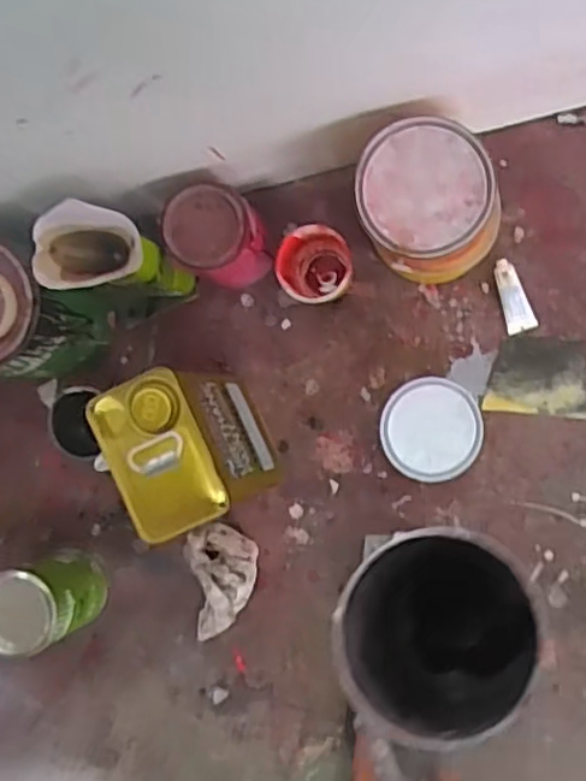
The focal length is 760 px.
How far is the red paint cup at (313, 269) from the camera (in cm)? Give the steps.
Endpoints: (313, 223), (313, 305)
True size ≈ 10.6 cm
Size in pixels = 305 - 223 = 82 px
Depth = focal length * true size / size in pixels = 760 * 10.6 / 82 = 98.2 cm
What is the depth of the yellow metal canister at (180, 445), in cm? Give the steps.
Endpoints: (151, 368), (219, 517)
True size ≈ 19.7 cm
Size in pixels = sqrt((219 - 151)^2 + (517 - 368)^2) = 164 px
Depth = focal length * true size / size in pixels = 760 * 19.7 / 164 = 91.3 cm
